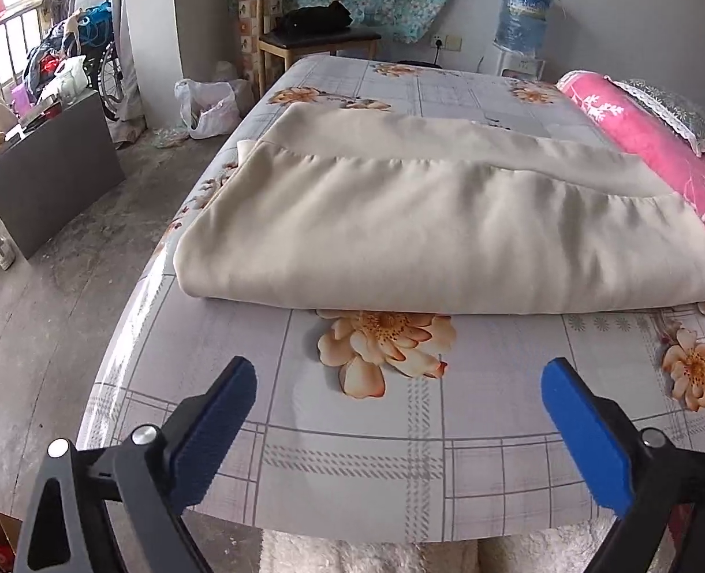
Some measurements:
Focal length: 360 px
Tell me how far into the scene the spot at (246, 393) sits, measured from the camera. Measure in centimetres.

It's 10.8 cm away.

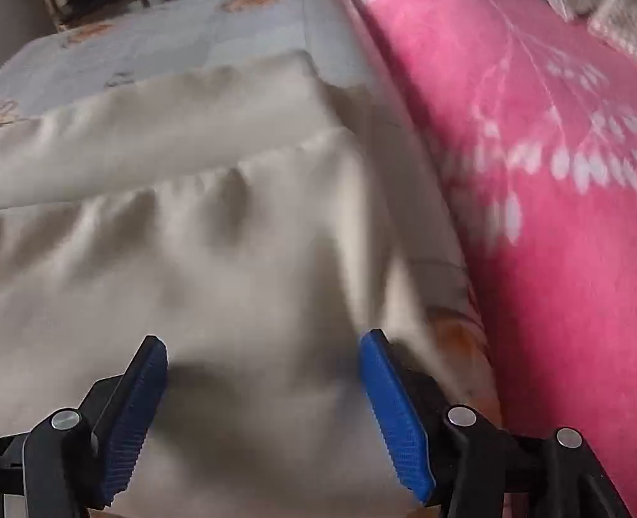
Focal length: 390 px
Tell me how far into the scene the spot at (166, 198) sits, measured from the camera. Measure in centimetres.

It's 15.0 cm away.

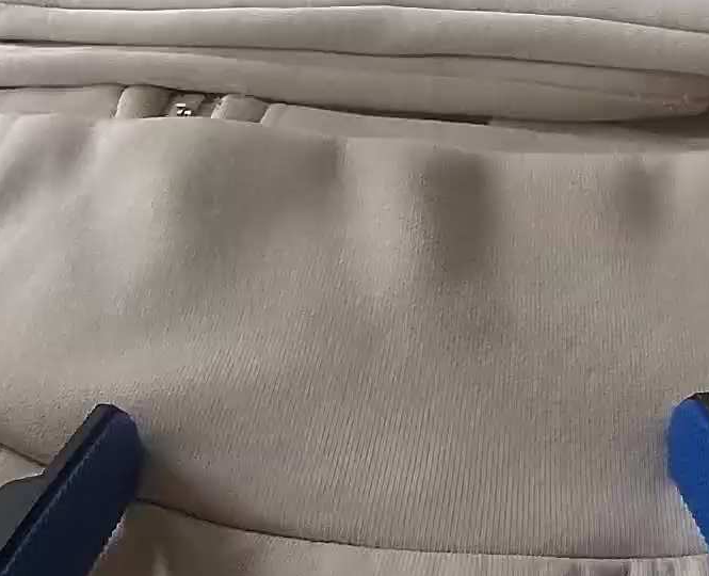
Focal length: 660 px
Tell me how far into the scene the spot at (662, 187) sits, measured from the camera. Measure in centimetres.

It's 12.5 cm away.

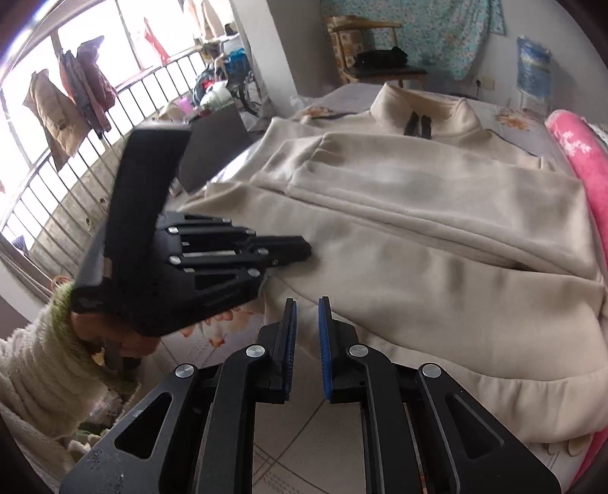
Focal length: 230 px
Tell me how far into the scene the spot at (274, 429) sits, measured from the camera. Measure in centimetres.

It's 12.9 cm away.

